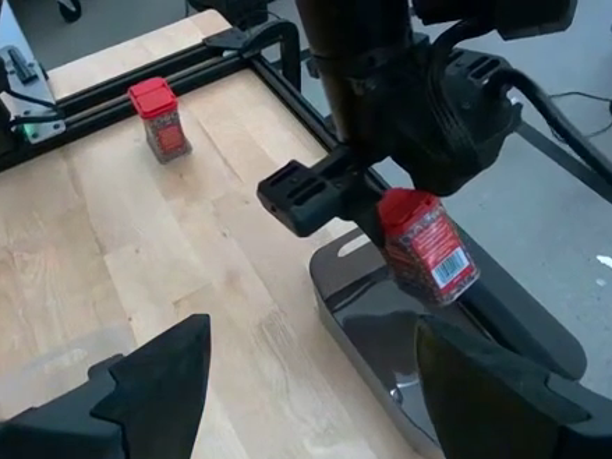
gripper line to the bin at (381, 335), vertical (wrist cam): 17.1 cm down.
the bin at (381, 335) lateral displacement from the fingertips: 9.7 cm right.
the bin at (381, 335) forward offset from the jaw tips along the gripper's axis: 28.0 cm.
